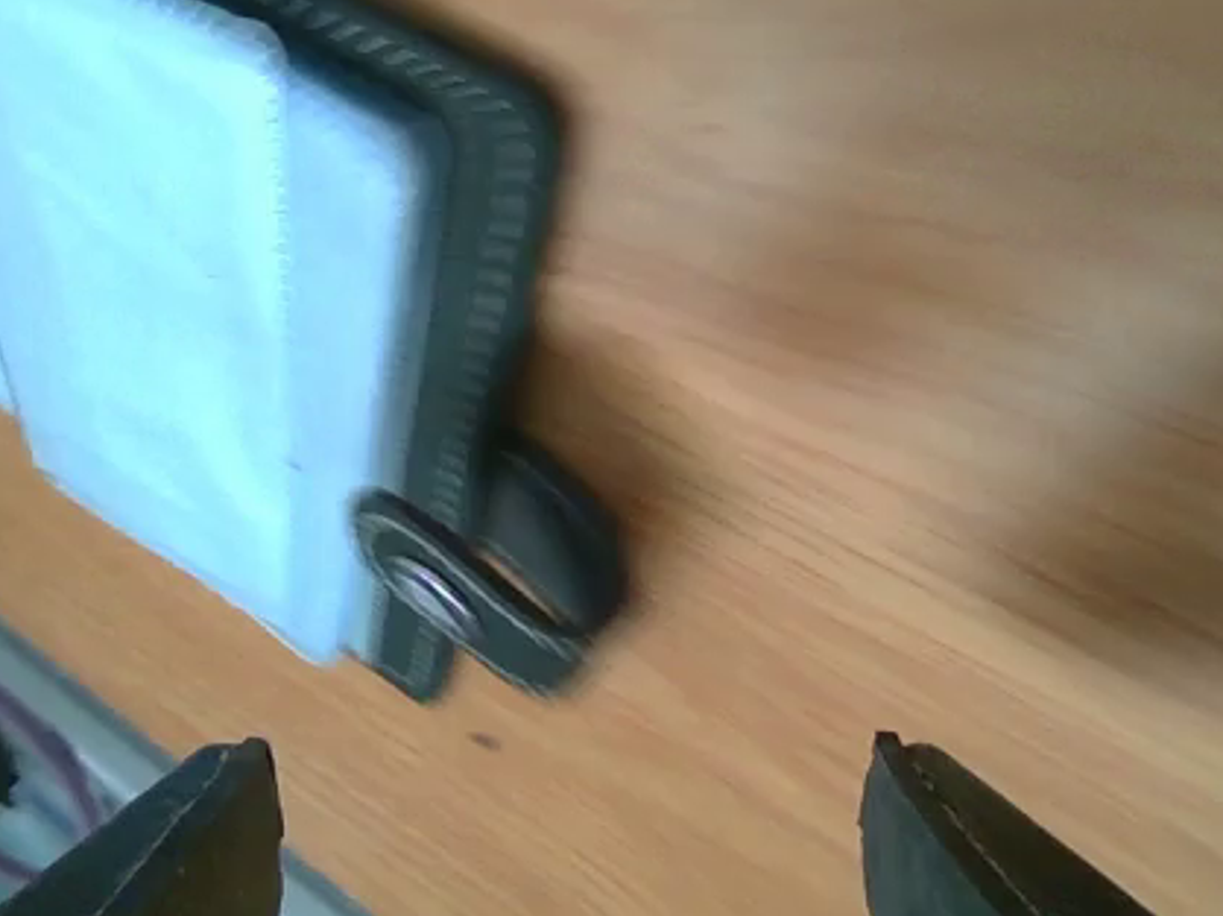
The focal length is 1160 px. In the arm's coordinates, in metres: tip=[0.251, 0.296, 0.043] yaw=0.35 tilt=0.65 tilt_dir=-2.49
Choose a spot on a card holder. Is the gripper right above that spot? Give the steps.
Card holder: at (215, 215)
Spot straight below the gripper: (761, 574)
Gap right in the image ~ -0.061 m
Gap up in the image ~ 0.028 m
Image right, in the arm's axes = (cos(yaw), sin(yaw)) = (cos(0.35), sin(0.35)) = (0.939, 0.343)
Image up, in the arm's axes = (-sin(yaw), cos(yaw)) = (-0.343, 0.939)
Move = gap right * image right + gap up * image up = -0.061 * (0.939, 0.343) + 0.028 * (-0.343, 0.939) = (-0.067, 0.005) m
New position = tip + move = (0.251, 0.296) + (-0.067, 0.005) = (0.184, 0.301) m
Distance to move = sqrt((-0.067)**2 + 0.005**2) = 0.067 m
Lined up (within 0.02 m)? 0.067 >= 0.02, so no
